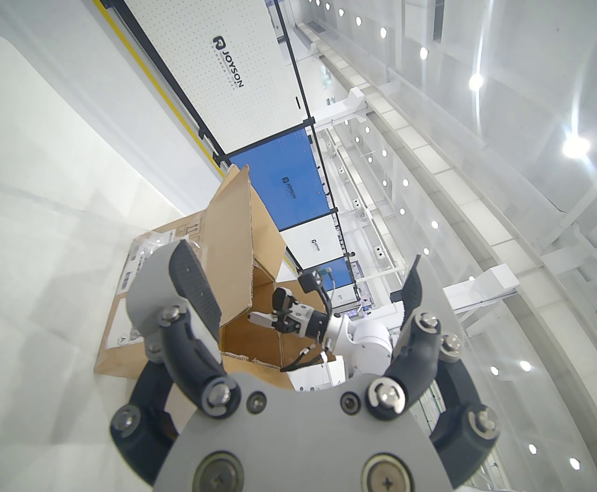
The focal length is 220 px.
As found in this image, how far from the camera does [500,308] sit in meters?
5.24

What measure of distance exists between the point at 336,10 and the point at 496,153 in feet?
24.84

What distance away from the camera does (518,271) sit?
15.650 ft

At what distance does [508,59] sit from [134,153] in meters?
6.34

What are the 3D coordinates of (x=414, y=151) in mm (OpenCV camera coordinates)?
(3134, -2726, 6282)

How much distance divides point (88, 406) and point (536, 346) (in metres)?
7.33

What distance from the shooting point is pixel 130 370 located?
11.39 inches

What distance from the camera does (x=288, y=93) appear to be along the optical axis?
6.813ft

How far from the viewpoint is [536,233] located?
4.61 meters

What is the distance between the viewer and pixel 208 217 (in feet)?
1.19

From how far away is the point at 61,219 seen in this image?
11.79 inches

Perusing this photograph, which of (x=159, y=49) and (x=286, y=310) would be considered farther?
(x=159, y=49)

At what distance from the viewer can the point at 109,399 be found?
284mm

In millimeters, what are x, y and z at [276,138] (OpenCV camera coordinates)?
(-299, -1166, 2384)

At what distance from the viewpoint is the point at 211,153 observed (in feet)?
7.73

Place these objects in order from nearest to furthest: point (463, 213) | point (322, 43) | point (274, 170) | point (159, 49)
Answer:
point (159, 49) → point (274, 170) → point (463, 213) → point (322, 43)

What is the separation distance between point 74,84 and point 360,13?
9.08 m

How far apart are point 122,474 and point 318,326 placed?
35.2 centimetres

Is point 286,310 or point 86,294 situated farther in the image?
point 286,310

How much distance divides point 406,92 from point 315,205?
19.500ft

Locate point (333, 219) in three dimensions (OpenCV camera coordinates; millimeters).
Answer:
(445, -418, 3435)

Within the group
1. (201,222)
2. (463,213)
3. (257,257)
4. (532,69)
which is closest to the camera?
(201,222)

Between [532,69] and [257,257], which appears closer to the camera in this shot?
[257,257]
